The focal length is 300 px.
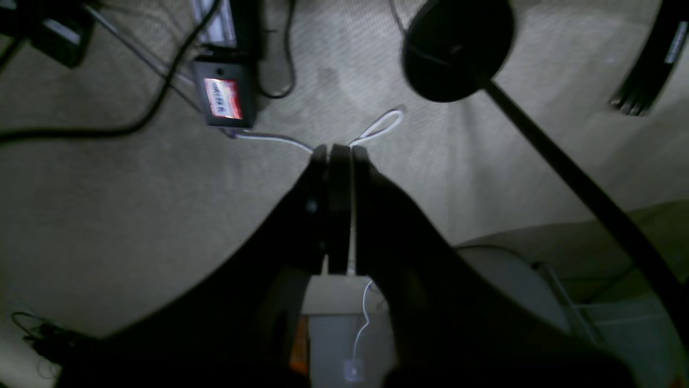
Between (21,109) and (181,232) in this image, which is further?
(181,232)

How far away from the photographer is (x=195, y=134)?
0.652m

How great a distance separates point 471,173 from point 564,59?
0.309 meters

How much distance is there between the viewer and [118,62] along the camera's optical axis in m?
0.539

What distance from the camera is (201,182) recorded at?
0.744 m

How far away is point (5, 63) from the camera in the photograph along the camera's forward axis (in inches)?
20.56

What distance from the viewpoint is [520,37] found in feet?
1.802

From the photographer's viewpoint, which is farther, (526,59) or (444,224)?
(444,224)

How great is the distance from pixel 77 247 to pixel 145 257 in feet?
0.595

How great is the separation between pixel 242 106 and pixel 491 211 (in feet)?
2.468

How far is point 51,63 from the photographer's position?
1.747 ft

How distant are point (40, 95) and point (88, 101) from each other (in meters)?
0.085

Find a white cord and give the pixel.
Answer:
(377, 126)

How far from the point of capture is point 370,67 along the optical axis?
56.9 cm

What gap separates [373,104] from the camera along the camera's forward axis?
2.045ft

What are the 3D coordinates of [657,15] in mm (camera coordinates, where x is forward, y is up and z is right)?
(541, 336, 588)

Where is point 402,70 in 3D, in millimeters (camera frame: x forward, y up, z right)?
(578, 242, 112)
